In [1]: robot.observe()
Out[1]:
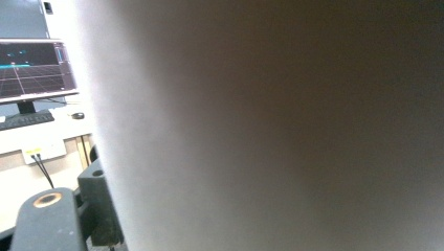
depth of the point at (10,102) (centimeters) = 128
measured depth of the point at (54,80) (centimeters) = 140
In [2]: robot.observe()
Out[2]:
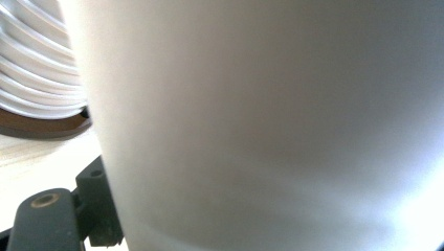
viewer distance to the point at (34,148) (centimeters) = 16
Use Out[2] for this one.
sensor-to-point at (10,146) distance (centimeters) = 15
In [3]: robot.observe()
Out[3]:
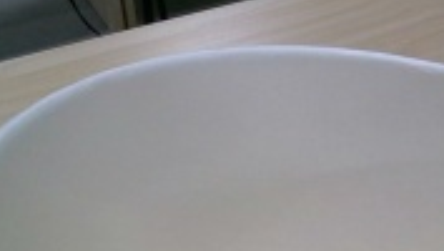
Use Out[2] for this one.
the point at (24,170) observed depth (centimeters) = 15
